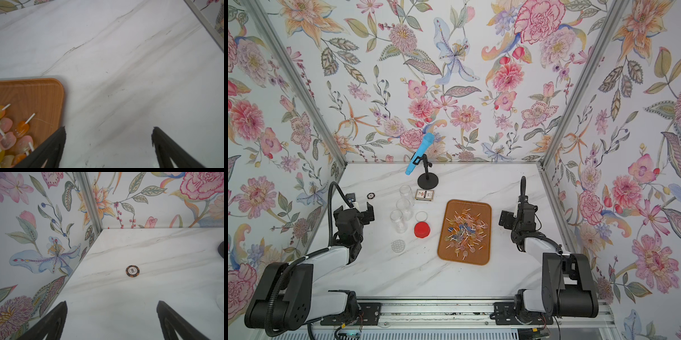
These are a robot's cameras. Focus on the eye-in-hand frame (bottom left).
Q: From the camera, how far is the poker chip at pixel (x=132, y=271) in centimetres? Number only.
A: 28.3
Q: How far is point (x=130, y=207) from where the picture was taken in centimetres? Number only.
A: 43.1
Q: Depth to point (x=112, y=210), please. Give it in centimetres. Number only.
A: 46.7
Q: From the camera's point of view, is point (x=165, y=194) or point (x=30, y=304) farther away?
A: point (x=165, y=194)
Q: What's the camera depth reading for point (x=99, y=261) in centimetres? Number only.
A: 34.3
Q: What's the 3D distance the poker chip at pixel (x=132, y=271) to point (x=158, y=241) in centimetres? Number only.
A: 16.1
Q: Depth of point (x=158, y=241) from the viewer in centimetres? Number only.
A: 35.1
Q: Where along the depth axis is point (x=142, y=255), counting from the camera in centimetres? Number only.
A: 31.8
